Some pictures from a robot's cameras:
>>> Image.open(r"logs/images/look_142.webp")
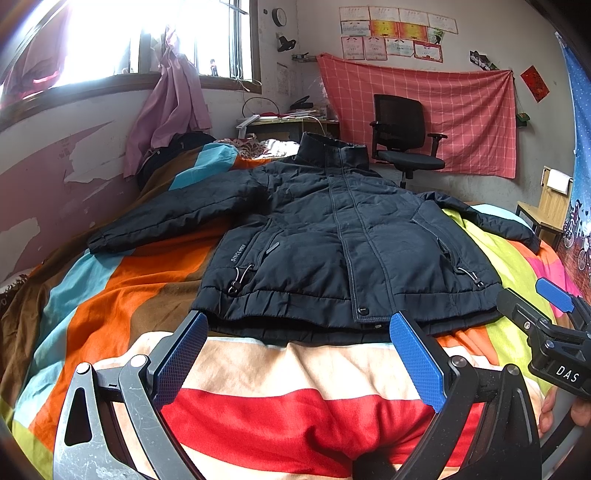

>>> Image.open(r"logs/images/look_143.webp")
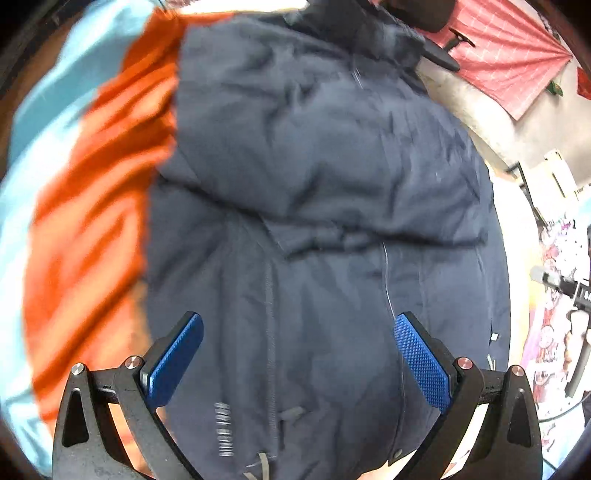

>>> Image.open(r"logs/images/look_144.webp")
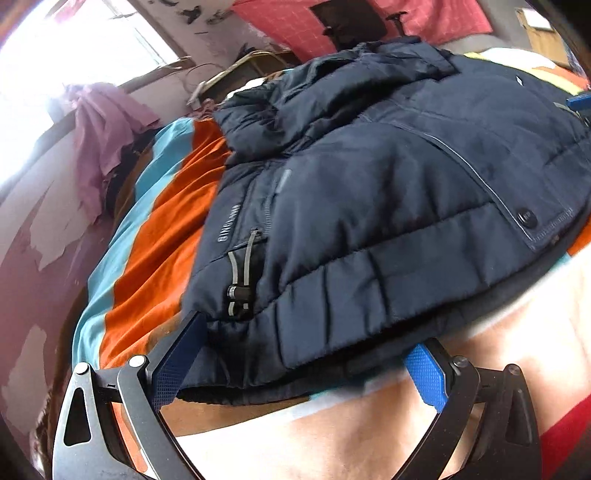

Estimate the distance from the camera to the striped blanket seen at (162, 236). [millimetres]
Approximately 288 millimetres.
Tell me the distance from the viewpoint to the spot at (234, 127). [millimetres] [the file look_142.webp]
1094 millimetres or so.
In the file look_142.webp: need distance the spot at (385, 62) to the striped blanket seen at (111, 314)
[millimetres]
About 2334 millimetres, straight-line.
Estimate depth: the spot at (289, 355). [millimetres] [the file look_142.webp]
The camera is 224 millimetres from the spot at (289, 355).
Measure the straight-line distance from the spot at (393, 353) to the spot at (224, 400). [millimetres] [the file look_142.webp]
It's about 192 millimetres.
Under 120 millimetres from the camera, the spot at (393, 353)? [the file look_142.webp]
no
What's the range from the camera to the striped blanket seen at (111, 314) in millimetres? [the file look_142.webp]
About 234 millimetres from the camera.
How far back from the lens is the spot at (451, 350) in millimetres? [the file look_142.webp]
I'd say 223 millimetres.
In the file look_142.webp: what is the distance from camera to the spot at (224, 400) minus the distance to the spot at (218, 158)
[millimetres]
Around -479 millimetres, I think.
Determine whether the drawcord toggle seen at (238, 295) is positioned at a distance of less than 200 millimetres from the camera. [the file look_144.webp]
yes
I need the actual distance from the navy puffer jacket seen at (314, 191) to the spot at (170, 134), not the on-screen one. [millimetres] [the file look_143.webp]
I'd say 182 millimetres.
